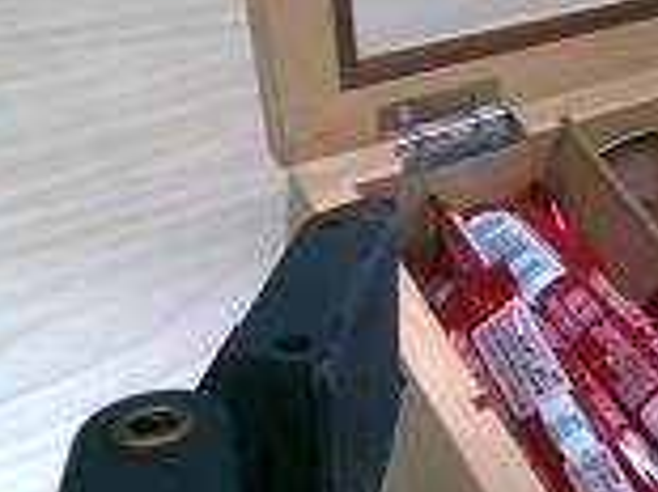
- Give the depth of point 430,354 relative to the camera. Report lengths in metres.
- Around 0.205 metres
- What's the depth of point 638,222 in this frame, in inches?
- Around 9.3 inches
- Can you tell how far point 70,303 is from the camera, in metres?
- Around 0.301 metres
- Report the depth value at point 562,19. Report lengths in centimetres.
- Around 26.2 centimetres
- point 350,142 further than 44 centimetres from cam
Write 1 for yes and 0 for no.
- 0
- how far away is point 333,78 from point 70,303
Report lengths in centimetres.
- Around 11.7 centimetres
